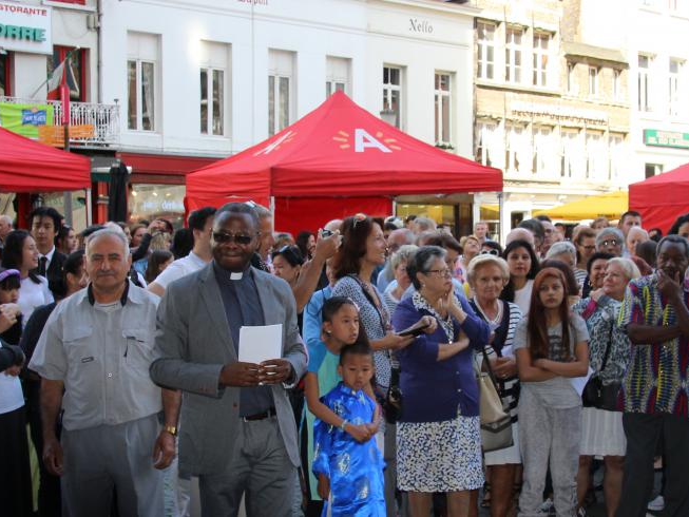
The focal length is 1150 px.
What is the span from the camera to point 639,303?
7.16 meters

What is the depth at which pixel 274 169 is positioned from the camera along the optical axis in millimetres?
11259

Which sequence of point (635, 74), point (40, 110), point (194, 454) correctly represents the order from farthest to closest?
point (635, 74) > point (40, 110) > point (194, 454)

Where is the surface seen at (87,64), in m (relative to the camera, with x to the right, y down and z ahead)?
(-5.67, -4.27, 25.73)

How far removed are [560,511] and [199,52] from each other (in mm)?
21610

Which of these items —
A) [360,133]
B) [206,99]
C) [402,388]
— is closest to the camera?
[402,388]

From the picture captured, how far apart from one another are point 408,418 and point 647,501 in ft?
5.39

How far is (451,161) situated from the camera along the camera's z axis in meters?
12.0

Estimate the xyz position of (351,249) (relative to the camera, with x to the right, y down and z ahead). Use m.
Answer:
(0.05, -0.06, 7.18)

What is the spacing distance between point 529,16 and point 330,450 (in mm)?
30012

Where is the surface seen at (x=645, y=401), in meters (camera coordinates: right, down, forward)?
(1.87, 0.89, 7.10)

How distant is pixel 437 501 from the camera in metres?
8.25

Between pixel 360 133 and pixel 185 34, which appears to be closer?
pixel 360 133

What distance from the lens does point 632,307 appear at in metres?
7.19

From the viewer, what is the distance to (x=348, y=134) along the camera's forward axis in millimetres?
12119

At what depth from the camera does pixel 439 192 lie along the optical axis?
39.2 ft

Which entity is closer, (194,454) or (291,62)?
(194,454)

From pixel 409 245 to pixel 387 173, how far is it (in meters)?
3.49

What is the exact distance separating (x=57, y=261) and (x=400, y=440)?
3727 mm

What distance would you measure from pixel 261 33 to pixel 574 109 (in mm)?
12170

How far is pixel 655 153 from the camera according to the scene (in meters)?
38.9

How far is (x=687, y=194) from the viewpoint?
13.9 m

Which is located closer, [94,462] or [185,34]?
[94,462]
